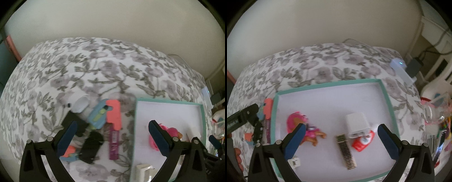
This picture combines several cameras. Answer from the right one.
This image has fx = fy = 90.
Operator: How wide is the charger @ column 357, row 124, so I know how far to open the claw?
[A] 8.4 cm
[B] 4.2 cm
Robot: [B]
Operator: What's the distance from my viewpoint to the charger @ column 357, row 124?
[A] 15.0 cm
[B] 6.9 cm
[C] 3.2 cm
Robot: [A]
